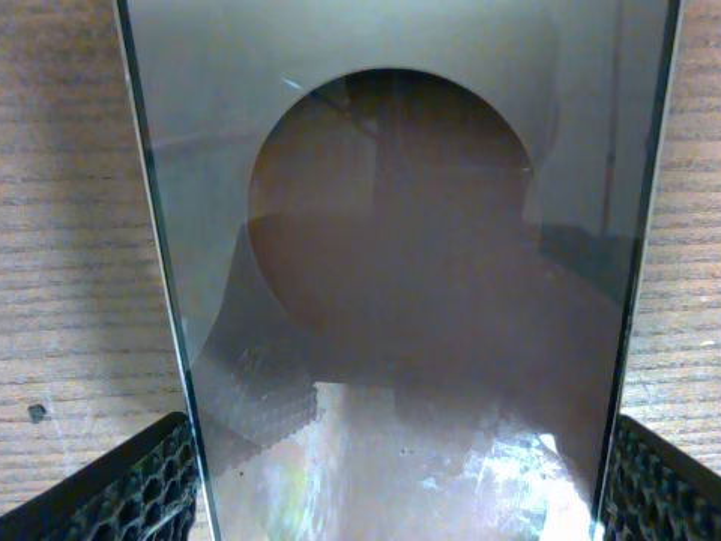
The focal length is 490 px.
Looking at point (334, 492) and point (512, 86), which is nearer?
point (512, 86)

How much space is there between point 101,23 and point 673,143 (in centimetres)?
9.8

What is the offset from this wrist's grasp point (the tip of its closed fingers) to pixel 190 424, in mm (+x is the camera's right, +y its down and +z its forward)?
(-41, -4, 4)

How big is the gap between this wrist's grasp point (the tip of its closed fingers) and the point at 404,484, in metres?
0.011

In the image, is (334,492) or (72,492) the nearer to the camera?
(72,492)

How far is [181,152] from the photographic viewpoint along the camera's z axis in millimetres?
84

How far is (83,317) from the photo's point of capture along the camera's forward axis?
0.320ft

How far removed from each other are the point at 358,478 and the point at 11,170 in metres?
0.084

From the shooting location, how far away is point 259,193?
84 millimetres

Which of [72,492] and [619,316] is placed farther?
[619,316]

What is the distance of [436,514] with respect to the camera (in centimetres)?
10.1

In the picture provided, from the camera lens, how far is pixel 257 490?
0.333 ft

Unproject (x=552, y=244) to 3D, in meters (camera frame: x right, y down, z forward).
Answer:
(0.034, -0.005, 0.085)

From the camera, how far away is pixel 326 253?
0.283 ft

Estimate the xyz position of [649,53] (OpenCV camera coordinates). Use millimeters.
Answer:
(49, -37, 77)

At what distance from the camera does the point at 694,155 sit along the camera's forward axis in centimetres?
8.4

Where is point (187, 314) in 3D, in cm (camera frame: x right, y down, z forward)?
(-3.2, 0.8, 9.4)

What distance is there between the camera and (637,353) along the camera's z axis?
9.8 centimetres

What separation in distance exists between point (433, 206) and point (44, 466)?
100 mm

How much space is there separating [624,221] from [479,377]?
40 millimetres

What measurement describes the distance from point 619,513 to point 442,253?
0.060 m

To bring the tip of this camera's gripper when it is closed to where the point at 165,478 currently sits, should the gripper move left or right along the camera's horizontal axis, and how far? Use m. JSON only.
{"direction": "left", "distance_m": 0.042}

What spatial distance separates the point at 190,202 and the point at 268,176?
0.58 inches

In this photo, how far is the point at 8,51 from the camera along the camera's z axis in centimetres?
8.1
